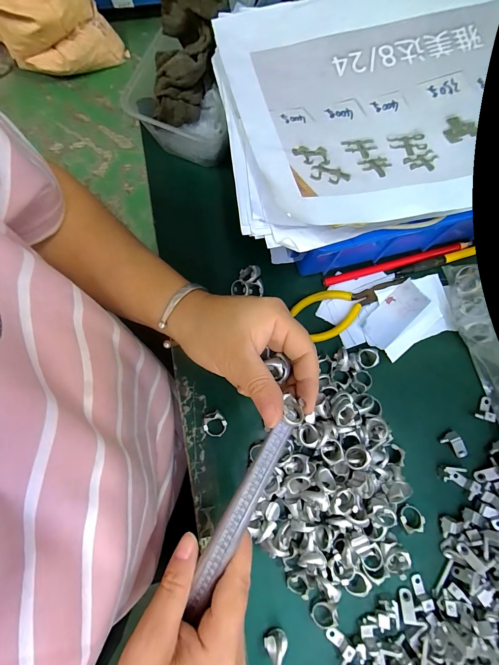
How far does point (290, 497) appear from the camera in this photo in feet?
0.869

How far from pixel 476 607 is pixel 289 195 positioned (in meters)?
0.366

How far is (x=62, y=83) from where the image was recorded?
4.431ft

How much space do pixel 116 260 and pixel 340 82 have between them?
22.5 cm

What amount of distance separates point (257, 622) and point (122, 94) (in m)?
1.766

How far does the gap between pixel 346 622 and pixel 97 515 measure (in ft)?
0.794

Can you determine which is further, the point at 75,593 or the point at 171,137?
the point at 171,137

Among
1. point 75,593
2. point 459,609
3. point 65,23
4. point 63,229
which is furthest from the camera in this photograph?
point 65,23

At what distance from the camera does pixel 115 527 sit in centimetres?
18.6

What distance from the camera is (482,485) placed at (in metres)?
0.276

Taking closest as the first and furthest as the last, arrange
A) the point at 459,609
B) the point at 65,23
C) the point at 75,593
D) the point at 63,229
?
the point at 75,593 → the point at 63,229 → the point at 459,609 → the point at 65,23

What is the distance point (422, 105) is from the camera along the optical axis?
0.774ft

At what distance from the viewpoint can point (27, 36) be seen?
1188 millimetres

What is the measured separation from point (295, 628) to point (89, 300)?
12.48 inches

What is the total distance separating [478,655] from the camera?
0.228 metres

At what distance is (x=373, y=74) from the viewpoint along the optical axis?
24.2 cm

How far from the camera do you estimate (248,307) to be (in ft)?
0.669

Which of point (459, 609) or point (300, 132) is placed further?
point (459, 609)

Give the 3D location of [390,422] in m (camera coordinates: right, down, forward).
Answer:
(0.136, 0.087, 0.291)

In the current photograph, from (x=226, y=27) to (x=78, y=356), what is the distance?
0.282 meters

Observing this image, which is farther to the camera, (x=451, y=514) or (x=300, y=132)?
(x=451, y=514)

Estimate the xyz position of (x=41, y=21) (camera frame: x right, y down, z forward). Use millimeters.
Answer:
(-806, -1203, 1164)

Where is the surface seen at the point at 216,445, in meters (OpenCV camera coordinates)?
(-0.031, 0.107, 0.285)
